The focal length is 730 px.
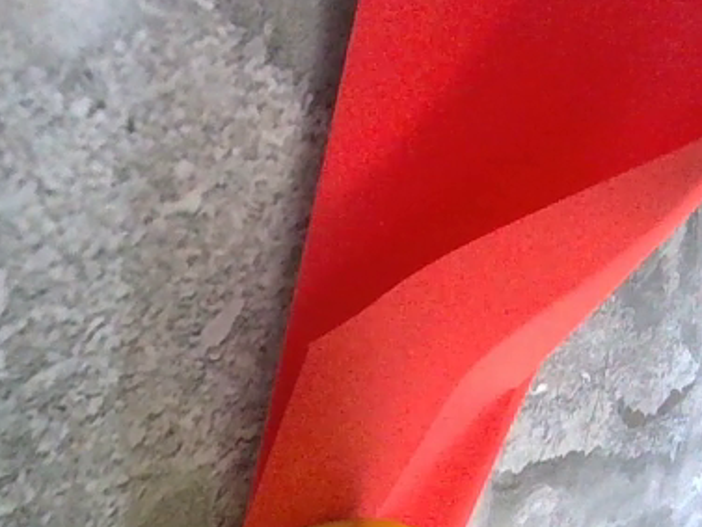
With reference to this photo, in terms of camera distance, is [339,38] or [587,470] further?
[587,470]

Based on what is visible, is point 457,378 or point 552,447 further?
point 552,447

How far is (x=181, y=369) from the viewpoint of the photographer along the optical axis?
71 mm

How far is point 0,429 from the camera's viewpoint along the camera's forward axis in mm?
60

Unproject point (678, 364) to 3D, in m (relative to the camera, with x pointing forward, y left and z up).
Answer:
(0.164, -0.074, -0.023)

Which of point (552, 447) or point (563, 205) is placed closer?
point (563, 205)

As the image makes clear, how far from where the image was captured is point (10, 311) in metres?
0.058

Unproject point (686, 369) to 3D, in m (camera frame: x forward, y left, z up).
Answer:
(0.168, -0.077, -0.025)

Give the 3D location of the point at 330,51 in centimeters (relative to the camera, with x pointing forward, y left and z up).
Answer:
(7.6, 0.2, 2.2)

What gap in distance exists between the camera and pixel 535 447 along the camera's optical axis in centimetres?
12.5

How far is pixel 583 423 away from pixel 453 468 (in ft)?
0.147

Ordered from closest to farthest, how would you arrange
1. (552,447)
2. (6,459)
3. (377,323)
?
(6,459) → (377,323) → (552,447)

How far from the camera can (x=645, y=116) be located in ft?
0.283

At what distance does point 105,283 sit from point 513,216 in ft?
0.148

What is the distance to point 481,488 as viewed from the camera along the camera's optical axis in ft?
0.354

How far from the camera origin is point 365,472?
0.086 meters

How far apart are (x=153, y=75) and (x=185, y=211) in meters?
0.012

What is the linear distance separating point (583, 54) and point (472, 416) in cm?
4.9

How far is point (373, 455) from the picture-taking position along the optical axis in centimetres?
8.6

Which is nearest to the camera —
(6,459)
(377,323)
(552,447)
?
(6,459)

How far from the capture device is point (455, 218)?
83mm

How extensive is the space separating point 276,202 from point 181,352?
1.8 cm
